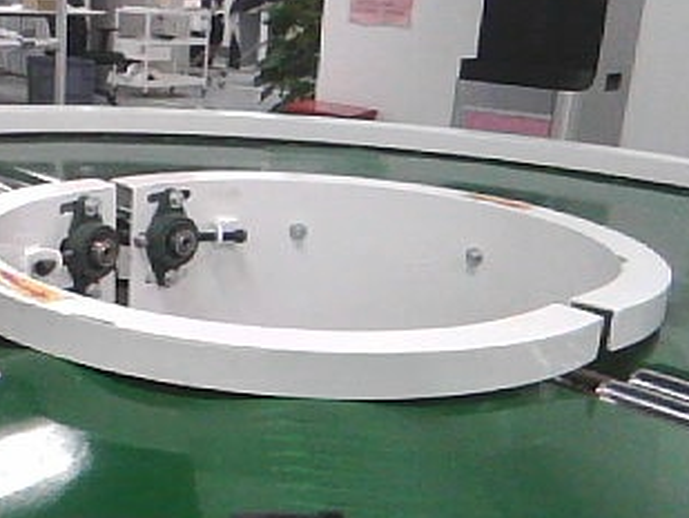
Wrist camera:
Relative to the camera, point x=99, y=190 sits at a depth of 106.5 cm.
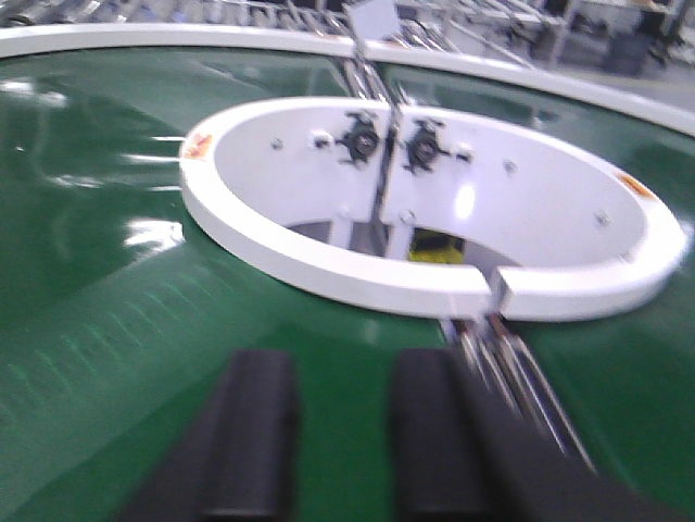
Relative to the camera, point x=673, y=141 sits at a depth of 113.6 cm.
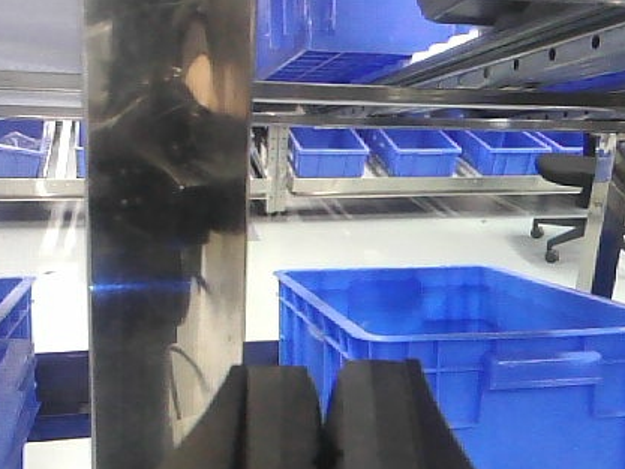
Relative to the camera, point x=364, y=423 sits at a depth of 9.8 cm.
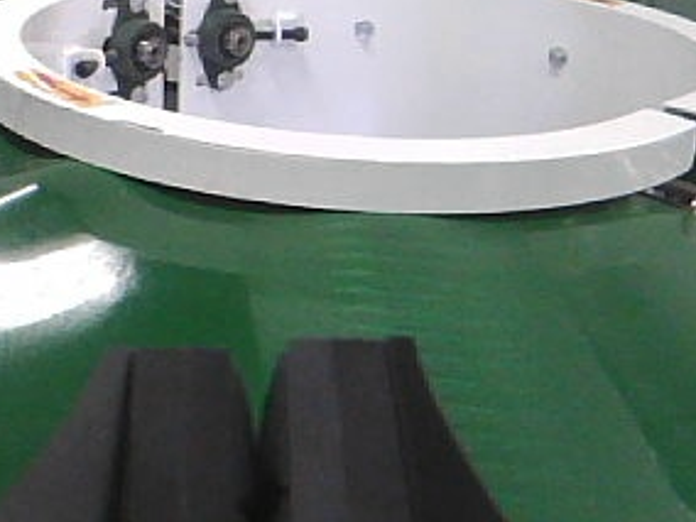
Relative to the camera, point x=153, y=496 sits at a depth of 9.9 cm.
